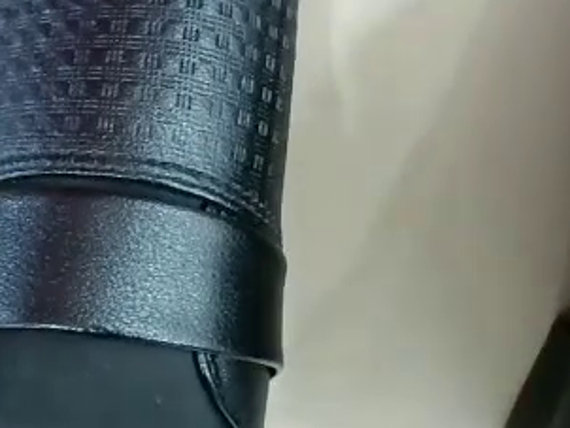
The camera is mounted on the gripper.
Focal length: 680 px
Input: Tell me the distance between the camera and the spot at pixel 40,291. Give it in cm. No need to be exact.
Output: 10
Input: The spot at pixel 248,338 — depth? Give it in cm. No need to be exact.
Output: 11
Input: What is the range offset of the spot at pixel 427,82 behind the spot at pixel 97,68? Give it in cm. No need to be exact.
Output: 6
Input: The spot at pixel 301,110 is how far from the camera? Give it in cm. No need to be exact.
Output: 18
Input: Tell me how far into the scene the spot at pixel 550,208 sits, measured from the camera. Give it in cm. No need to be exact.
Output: 19
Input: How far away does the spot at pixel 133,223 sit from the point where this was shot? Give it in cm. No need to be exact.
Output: 10
